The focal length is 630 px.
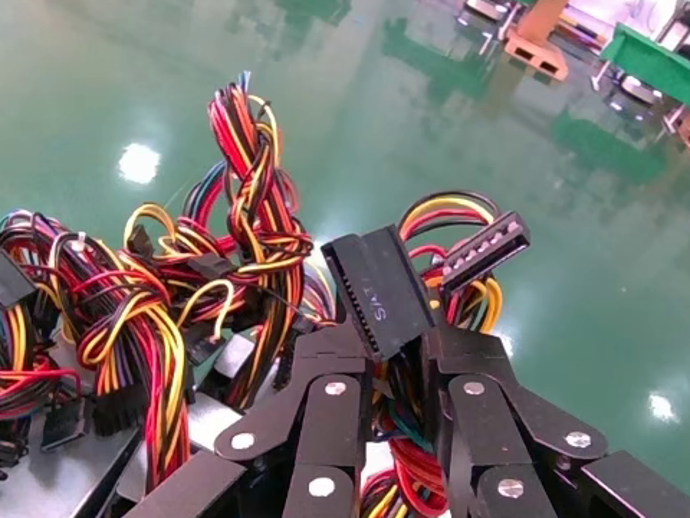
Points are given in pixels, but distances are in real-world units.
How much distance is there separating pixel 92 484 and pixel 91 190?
1.828 m

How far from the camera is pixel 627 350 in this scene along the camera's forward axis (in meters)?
2.513

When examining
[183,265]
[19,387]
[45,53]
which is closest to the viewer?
[19,387]

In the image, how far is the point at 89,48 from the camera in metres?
2.571

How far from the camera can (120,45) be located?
8.815 ft

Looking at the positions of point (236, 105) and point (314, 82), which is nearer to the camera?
point (236, 105)

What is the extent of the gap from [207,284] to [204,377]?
0.227 feet

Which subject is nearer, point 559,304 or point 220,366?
point 220,366

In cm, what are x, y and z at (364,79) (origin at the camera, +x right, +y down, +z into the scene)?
(10.8, -97.9, 351.7)

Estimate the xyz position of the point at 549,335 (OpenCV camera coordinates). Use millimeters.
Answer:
(788, 297, 2384)

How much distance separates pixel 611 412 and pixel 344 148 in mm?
1550

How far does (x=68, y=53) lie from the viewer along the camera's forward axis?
2465mm

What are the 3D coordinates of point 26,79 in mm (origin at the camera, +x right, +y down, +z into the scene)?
(-1109, -621, 2232)

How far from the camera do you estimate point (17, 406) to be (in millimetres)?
240

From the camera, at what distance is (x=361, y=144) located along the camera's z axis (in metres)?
2.940

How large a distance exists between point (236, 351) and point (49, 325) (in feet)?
0.299

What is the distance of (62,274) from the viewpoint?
0.262 metres

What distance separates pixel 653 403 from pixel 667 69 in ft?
12.343

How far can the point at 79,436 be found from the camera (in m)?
0.257

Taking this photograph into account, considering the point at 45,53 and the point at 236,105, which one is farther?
the point at 45,53

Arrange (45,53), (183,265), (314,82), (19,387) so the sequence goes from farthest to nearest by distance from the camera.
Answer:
(314,82), (45,53), (183,265), (19,387)

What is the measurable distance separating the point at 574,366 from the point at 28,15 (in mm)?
2545

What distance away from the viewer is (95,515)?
25.0 cm
